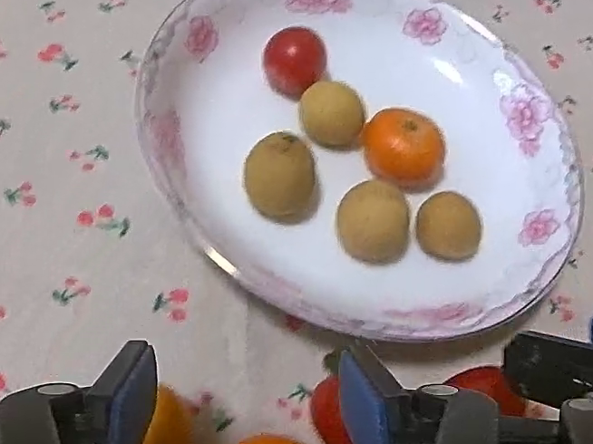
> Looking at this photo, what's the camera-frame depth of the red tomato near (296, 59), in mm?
approximately 278 millimetres
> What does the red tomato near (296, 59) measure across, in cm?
approximately 2.8 centimetres
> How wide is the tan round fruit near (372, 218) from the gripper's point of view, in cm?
approximately 2.7 centimetres
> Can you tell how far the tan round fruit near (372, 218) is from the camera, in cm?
approximately 24.1 centimetres
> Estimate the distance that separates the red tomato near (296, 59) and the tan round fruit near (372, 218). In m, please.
approximately 0.079 metres
